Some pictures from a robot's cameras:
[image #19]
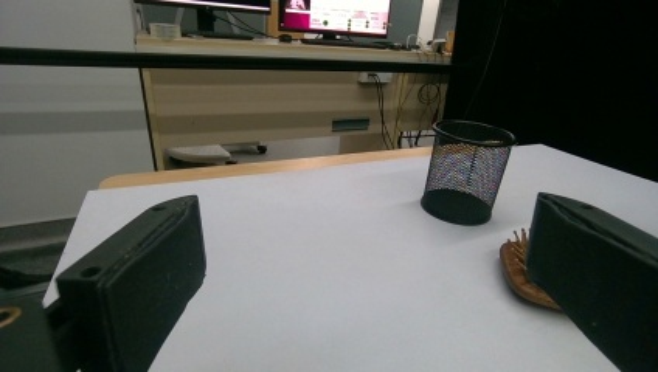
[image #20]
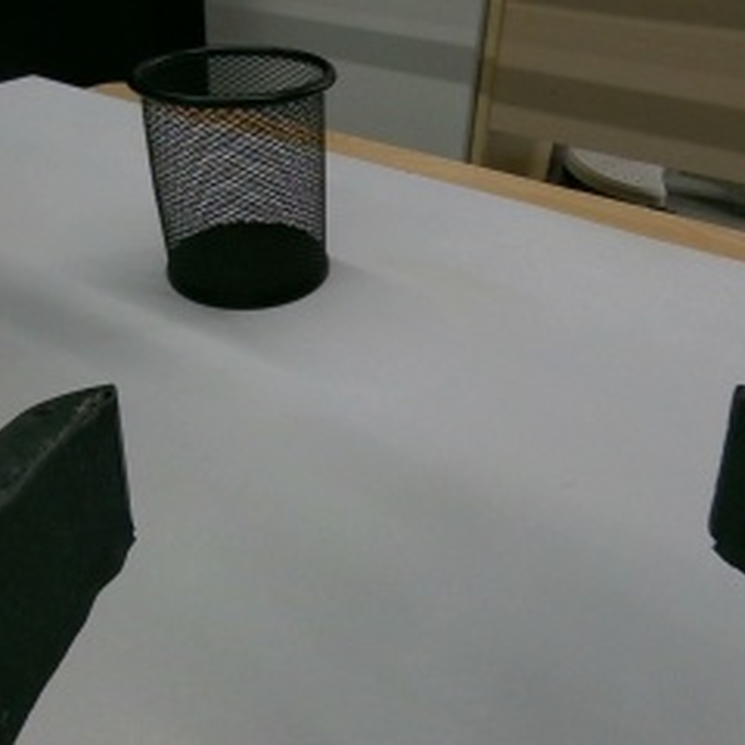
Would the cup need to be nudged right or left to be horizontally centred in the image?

Right.

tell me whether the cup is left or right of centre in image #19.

Right.

